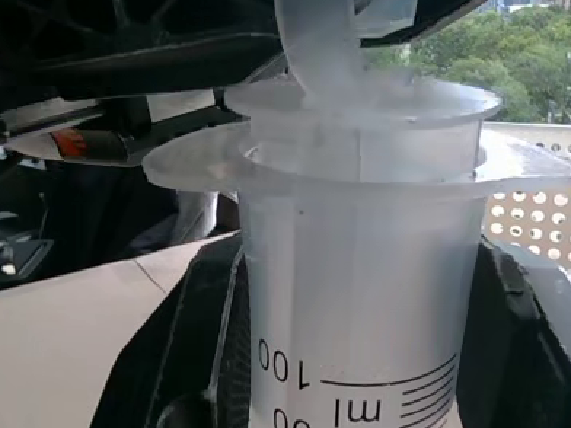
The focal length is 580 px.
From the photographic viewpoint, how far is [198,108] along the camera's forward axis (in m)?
0.14

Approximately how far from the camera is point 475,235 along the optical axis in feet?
0.26

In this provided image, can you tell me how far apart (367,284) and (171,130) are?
0.263 ft

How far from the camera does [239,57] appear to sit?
8.3cm

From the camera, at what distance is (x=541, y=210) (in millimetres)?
401

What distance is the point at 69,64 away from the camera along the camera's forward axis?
3.83 inches

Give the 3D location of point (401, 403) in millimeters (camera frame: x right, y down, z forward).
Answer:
(17, 28, 83)

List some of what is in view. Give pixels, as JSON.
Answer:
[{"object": "clear ribbed syringe", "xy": [350, 357]}]

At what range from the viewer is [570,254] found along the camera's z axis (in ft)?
1.31

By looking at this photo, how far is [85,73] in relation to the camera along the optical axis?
9.7 centimetres

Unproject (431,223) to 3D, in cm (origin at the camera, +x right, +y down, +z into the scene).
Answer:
(1.9, 0.1, 7.4)

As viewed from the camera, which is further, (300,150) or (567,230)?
(567,230)

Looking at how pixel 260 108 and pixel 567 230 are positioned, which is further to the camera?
pixel 567 230

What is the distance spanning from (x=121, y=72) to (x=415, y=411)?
0.07 metres

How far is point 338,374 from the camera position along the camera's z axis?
0.264 ft
